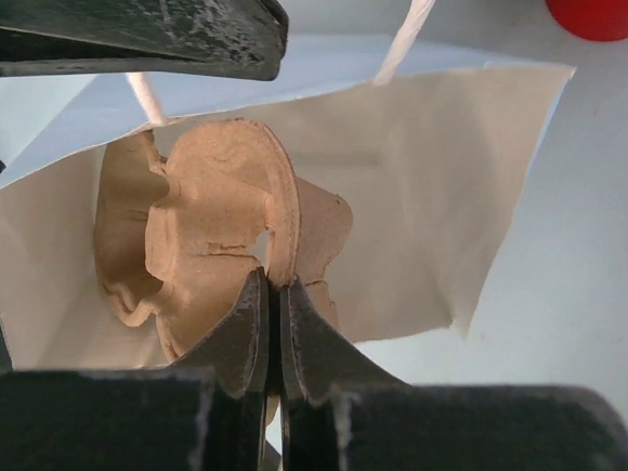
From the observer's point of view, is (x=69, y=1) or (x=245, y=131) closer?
(x=69, y=1)

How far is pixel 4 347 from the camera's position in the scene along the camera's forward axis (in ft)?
1.463

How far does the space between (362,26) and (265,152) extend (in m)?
0.373

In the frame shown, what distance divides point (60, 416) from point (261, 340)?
6.2 centimetres

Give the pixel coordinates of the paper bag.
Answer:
[434,175]

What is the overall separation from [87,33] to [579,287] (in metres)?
0.451

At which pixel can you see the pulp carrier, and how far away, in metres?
[185,219], 0.157 metres

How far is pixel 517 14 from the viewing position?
1.483ft

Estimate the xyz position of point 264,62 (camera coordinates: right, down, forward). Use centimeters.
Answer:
(-1.2, -4.0, 10.7)

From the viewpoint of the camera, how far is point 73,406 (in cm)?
3.1

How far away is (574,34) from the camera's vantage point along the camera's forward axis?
1.467ft

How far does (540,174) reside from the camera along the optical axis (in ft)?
1.457

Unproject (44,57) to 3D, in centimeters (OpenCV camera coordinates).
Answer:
(-6.2, -4.1, 10.2)

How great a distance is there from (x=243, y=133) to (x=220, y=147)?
1.2cm

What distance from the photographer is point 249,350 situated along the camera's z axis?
0.086m

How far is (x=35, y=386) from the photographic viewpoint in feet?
0.104

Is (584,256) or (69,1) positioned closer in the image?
(69,1)

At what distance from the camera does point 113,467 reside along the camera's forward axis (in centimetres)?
2.9

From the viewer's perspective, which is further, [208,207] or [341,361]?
[208,207]
